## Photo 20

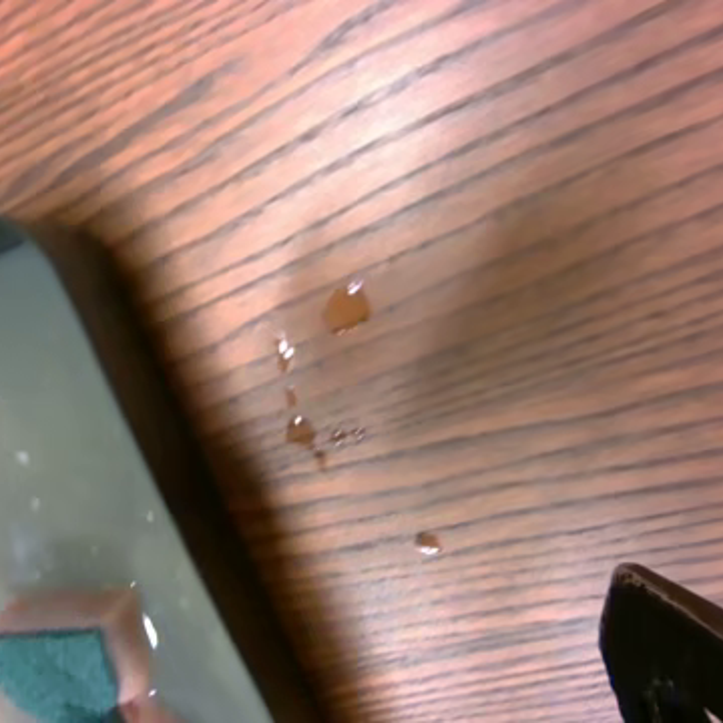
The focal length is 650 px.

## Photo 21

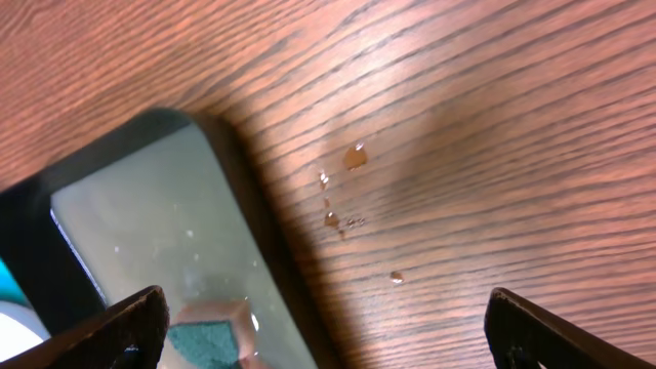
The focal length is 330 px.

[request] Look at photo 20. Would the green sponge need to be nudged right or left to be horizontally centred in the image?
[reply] Right
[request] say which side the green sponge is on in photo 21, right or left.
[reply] Left
